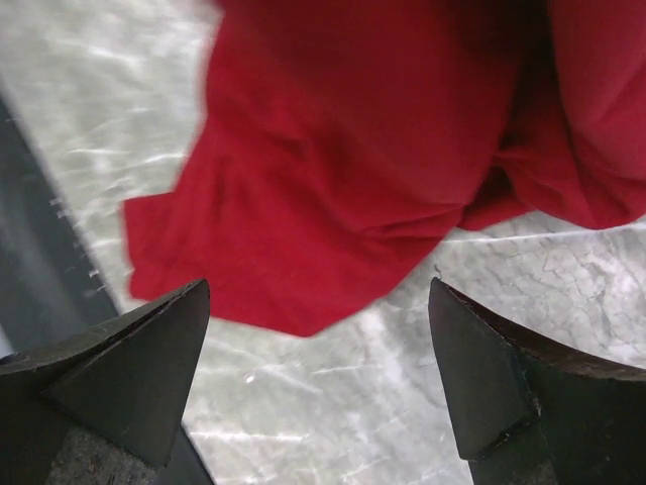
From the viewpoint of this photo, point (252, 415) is 29 centimetres away.
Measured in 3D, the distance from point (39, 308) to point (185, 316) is 28 centimetres.
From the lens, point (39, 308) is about 32 centimetres away.
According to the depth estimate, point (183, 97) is 27 centimetres from the camera.
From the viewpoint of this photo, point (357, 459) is 27 centimetres away.
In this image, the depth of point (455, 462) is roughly 25 centimetres.
